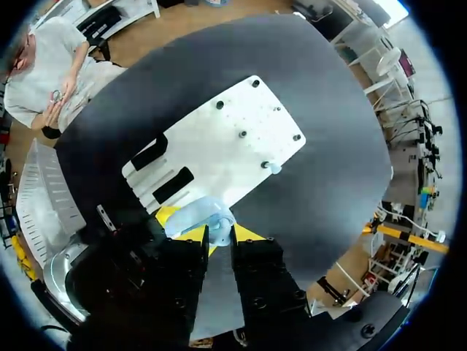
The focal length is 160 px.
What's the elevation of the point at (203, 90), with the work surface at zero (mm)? 0 mm.
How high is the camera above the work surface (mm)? 245 mm.
